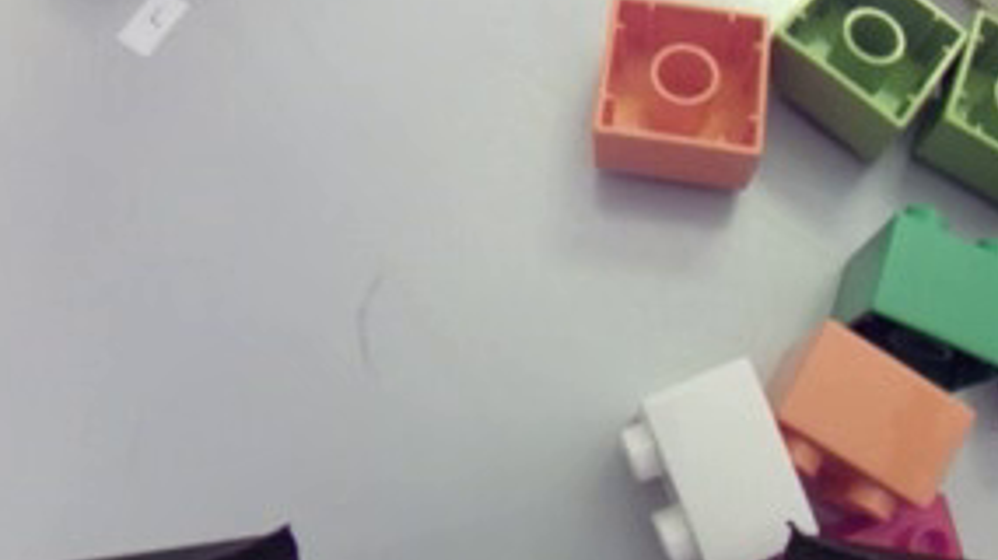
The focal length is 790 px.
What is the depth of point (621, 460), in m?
0.155
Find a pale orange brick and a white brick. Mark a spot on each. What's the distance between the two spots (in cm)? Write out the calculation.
Pale orange brick: pixel (873, 414), depth ≈ 12.1 cm
White brick: pixel (719, 477), depth ≈ 12.2 cm
Gap across the image ≈ 2.8 cm
Depth gap = 12.2 - 12.1 = 0.1 cm
Distance = sqrt(gap across the image^2 + depth gap^2) = sqrt(2.8^2 + 0.1^2) = 2.8 cm
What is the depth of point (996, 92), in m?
0.138
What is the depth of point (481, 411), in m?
0.159
